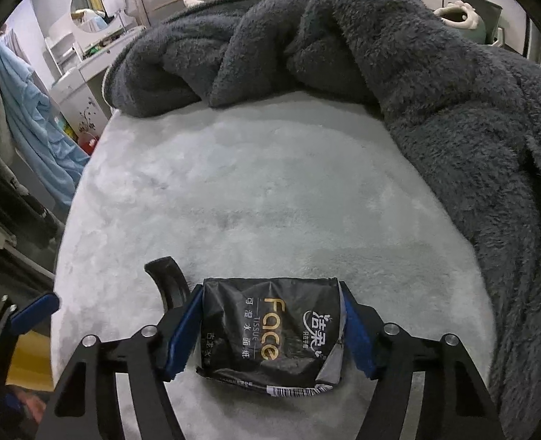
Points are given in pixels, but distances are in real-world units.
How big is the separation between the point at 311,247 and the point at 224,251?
0.056 meters

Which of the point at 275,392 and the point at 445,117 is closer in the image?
the point at 275,392

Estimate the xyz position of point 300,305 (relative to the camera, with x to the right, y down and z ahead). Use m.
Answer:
(0.014, 0.039, 0.097)

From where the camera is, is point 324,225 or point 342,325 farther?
point 324,225

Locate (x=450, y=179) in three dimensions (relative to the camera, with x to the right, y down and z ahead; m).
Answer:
(0.127, -0.030, 0.117)

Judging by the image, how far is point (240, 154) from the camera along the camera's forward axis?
19.6 centimetres

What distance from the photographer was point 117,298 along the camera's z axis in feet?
0.434

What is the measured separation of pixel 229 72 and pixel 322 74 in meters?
0.108

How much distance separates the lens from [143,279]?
0.139 metres

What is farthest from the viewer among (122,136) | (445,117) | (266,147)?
(122,136)

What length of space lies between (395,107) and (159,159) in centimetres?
24.0

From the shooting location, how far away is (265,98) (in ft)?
0.845

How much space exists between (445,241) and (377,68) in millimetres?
146

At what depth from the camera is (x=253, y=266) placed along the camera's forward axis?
0.133 meters

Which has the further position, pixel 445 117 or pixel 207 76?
pixel 207 76

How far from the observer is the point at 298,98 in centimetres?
24.6

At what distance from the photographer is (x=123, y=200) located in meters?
0.191

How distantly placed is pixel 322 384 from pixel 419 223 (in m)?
0.120

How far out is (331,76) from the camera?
0.644 ft

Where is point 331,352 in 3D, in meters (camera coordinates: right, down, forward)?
(0.028, 0.060, 0.087)

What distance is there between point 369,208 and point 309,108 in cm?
14.7

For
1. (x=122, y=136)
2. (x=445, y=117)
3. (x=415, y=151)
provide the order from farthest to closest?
1. (x=122, y=136)
2. (x=415, y=151)
3. (x=445, y=117)

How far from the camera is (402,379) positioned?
46mm
